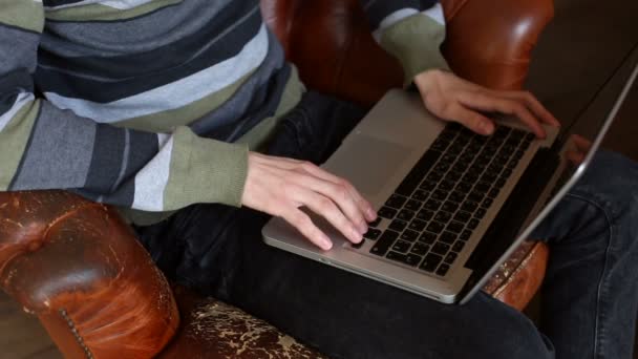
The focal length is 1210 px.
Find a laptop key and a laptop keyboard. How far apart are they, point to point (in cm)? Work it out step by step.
Laptop key: pixel (418, 172), depth ≈ 162.6 cm
Laptop keyboard: pixel (446, 196), depth ≈ 158.4 cm
Gap across the image ≈ 4.6 cm
Depth gap = 162.6 - 158.4 = 4.2 cm
Distance = √(gap across the image² + depth gap²) = √(4.6² + 4.2²) = 6.2 cm
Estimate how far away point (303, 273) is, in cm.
150.1
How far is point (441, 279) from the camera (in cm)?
145.0
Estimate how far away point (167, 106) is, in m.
1.63
